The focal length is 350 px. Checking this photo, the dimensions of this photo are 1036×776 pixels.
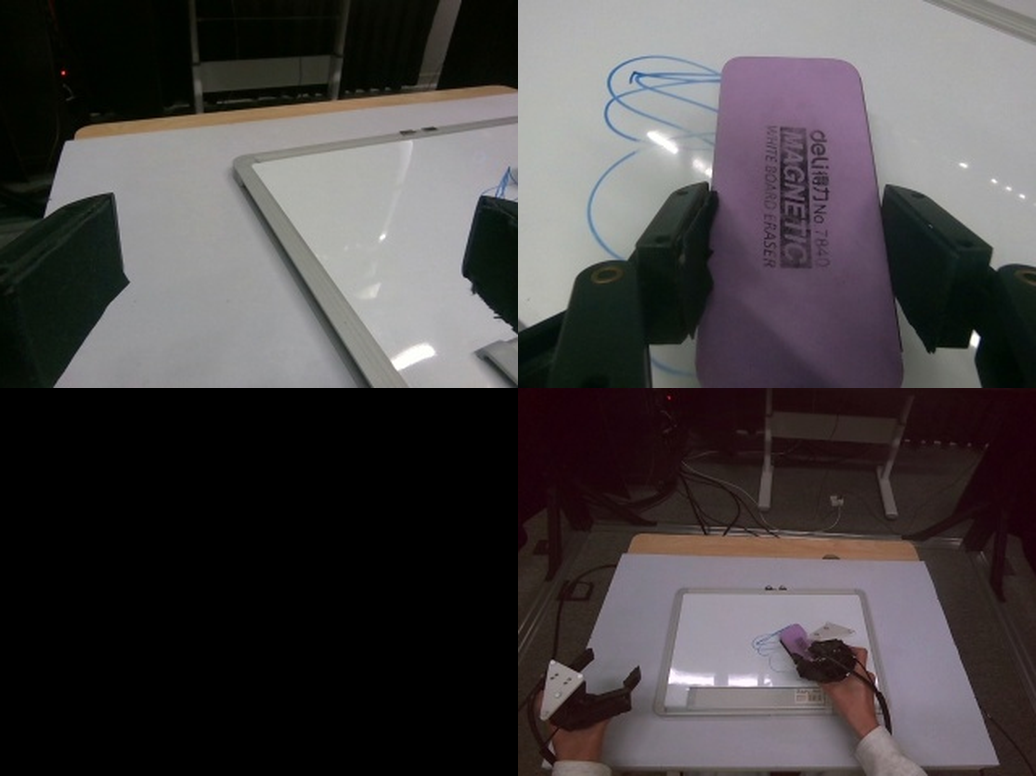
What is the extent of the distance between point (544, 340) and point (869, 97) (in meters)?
0.149

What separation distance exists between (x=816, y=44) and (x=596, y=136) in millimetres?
112

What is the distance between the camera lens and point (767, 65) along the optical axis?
0.112 metres

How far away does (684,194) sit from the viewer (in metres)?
0.089

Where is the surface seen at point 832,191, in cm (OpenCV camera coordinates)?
(1.4, -0.1, 9.2)

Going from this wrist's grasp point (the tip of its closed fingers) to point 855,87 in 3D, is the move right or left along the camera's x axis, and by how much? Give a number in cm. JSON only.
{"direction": "right", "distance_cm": 2.1}

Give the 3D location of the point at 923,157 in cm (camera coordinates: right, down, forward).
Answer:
(6.1, -1.5, 14.9)

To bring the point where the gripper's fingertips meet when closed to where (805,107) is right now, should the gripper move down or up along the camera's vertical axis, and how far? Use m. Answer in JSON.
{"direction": "up", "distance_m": 0.032}

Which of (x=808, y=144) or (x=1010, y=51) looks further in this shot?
(x=1010, y=51)

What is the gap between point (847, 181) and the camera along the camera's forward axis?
3.69 inches

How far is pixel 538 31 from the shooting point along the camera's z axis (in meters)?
0.167

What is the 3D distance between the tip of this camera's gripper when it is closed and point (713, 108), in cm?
6.7

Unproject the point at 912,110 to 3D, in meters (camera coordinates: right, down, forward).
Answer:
(0.060, -0.037, 0.160)

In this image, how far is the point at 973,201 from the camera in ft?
0.463

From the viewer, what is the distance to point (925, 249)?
75 millimetres

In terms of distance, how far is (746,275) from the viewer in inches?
3.25

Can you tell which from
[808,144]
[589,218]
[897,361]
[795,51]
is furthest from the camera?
[795,51]

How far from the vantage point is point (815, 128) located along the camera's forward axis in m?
0.100

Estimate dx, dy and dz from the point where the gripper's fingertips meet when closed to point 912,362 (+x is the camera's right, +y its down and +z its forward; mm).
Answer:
(39, 47, 0)

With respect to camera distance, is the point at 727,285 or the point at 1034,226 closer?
the point at 727,285

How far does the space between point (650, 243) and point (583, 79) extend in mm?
125

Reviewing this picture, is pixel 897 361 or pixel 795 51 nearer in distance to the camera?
pixel 897 361

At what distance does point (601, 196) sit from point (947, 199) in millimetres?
134

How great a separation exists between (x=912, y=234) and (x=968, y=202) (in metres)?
0.076

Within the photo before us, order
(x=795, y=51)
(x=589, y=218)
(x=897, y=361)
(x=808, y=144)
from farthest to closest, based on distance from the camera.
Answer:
1. (x=795, y=51)
2. (x=589, y=218)
3. (x=808, y=144)
4. (x=897, y=361)

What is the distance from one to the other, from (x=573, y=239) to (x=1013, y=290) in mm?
129

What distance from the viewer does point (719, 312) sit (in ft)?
0.259
